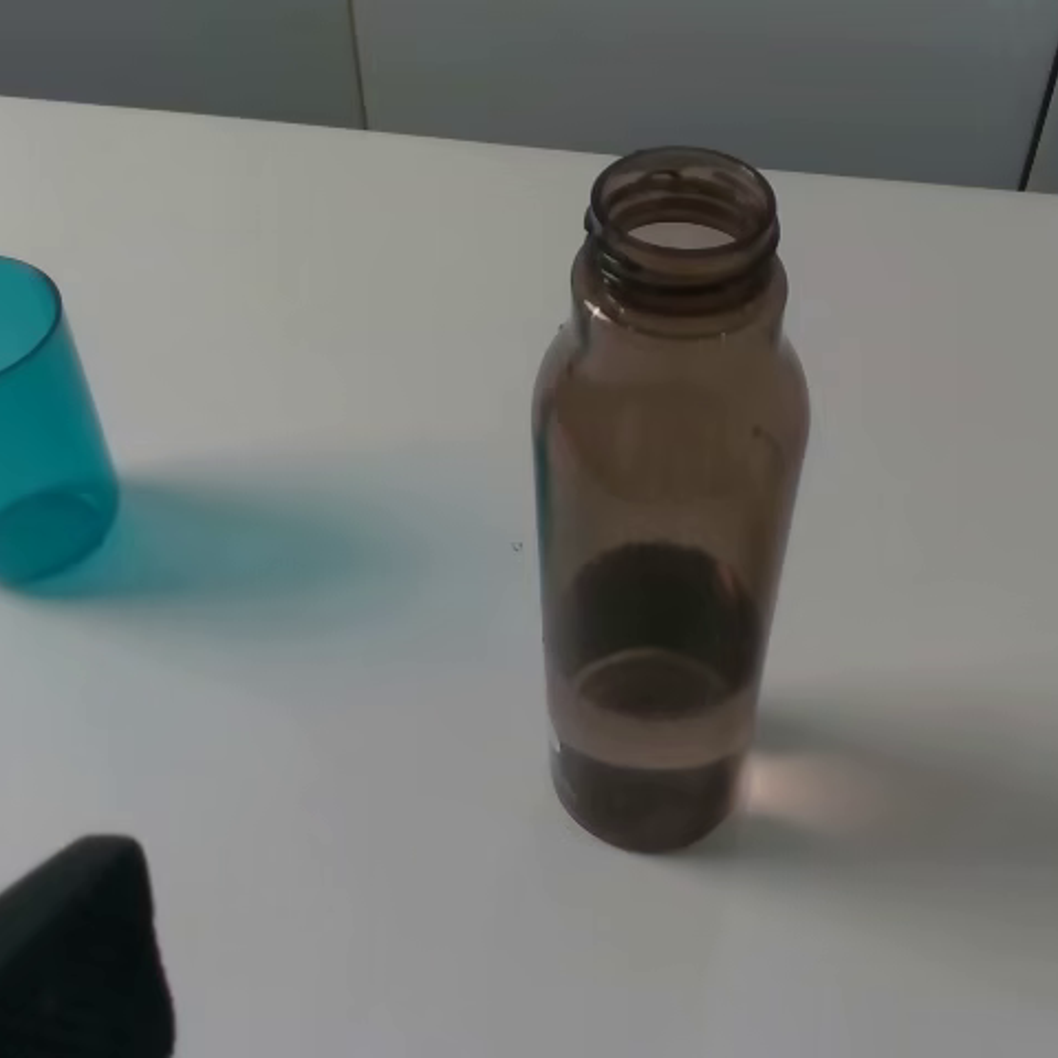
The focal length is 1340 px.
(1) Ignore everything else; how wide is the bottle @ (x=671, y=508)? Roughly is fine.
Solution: 6 cm.
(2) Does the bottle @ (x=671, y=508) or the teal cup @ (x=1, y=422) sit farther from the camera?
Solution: The teal cup.
